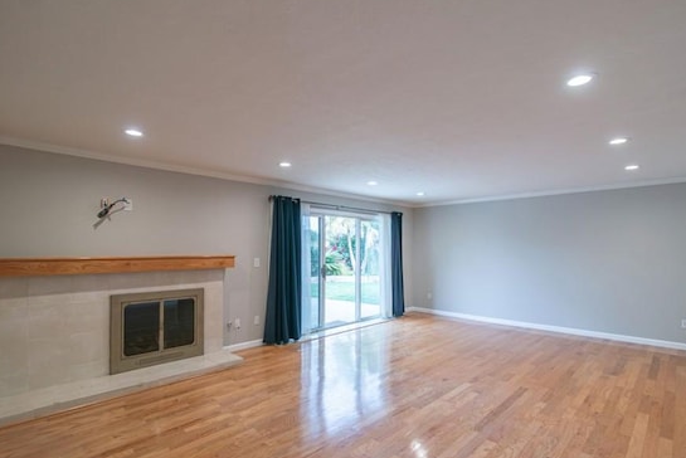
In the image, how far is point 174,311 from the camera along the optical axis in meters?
4.25

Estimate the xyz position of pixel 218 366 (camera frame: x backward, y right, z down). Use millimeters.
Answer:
(-4078, -1443, 1607)

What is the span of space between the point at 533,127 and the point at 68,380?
16.1ft

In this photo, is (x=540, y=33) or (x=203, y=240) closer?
(x=540, y=33)

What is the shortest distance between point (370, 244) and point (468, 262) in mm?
1996

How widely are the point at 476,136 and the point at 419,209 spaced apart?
4.76m

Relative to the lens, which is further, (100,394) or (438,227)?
(438,227)

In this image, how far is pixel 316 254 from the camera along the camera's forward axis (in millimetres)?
6001

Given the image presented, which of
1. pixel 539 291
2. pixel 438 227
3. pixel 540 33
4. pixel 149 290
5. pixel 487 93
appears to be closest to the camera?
pixel 540 33

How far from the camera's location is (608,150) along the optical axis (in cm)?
356

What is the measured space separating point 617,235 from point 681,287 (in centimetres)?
102

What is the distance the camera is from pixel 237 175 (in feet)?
16.3

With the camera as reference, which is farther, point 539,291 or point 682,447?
point 539,291

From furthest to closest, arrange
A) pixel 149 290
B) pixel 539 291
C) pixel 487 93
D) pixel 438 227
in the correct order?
pixel 438 227 → pixel 539 291 → pixel 149 290 → pixel 487 93

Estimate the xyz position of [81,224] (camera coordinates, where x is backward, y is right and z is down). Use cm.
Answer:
(-380, -276, -4)

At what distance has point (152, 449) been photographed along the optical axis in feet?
8.16

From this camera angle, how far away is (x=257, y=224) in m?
5.22

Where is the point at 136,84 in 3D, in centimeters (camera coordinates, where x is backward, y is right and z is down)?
(-228, -129, -90)

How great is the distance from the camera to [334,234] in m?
6.36

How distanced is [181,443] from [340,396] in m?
1.41

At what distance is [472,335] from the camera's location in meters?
5.66

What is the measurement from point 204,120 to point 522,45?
2291 millimetres

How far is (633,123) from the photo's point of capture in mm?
2802
